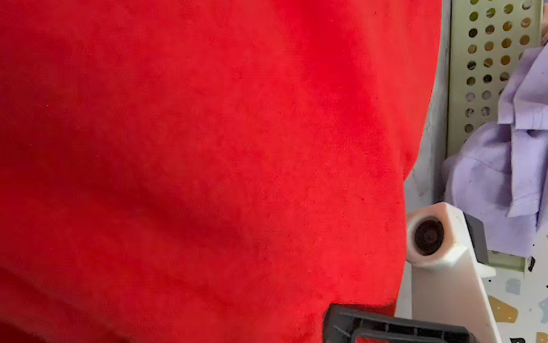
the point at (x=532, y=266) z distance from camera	555 mm.
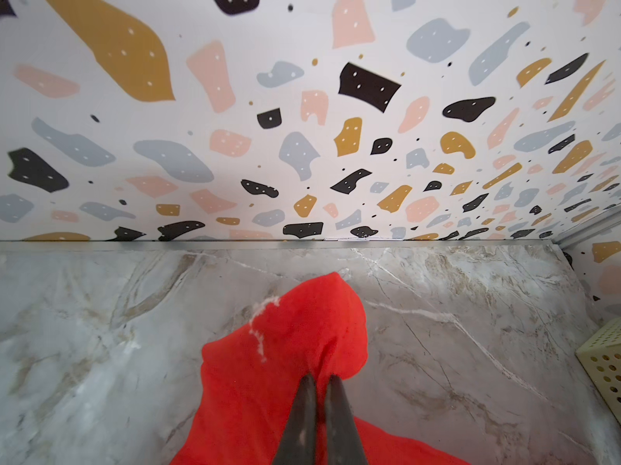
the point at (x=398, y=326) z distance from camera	335 mm.
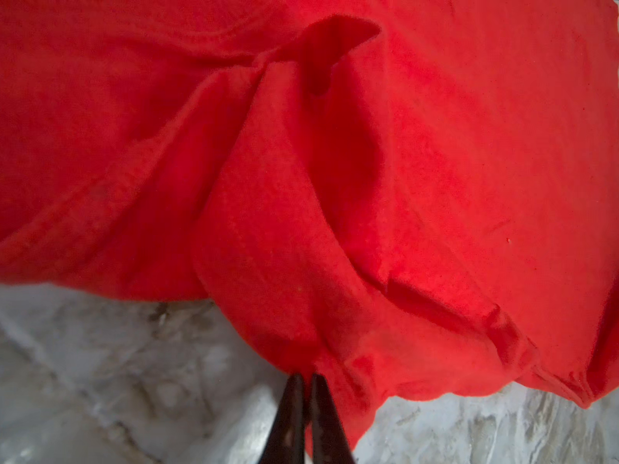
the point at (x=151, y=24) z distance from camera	88 mm.
